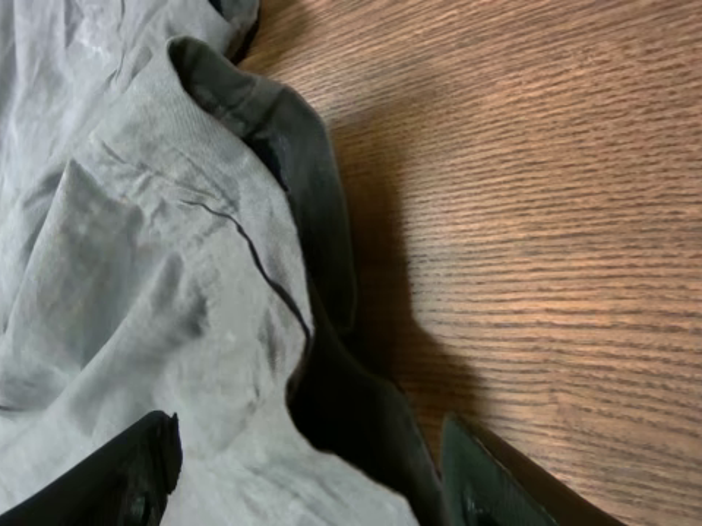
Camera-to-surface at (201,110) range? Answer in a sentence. Along the camera's viewing axis, the surface at (201,110) is 14.2 centimeters out.
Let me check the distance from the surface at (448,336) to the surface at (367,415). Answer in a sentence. The vector from the surface at (448,336) to the surface at (367,415) has a length of 3.5 centimeters.
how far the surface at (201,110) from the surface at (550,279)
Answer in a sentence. Between the surface at (201,110) and the surface at (550,279), the distance is 11.1 centimeters.
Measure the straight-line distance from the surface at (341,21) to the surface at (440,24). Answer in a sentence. The real-world distance between the surface at (341,21) and the surface at (440,24) is approximately 3.8 centimeters.
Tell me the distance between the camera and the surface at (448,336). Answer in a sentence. From the viewpoint of this photo, the surface at (448,336) is 14.3 centimeters away.
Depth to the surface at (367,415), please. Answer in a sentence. Along the camera's viewing axis, the surface at (367,415) is 14.8 centimeters out.
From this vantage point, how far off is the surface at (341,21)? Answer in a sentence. The surface at (341,21) lies at roughly 16.4 centimeters from the camera.
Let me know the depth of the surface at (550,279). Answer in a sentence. Relative to the camera, the surface at (550,279) sits at a depth of 12.8 centimeters.
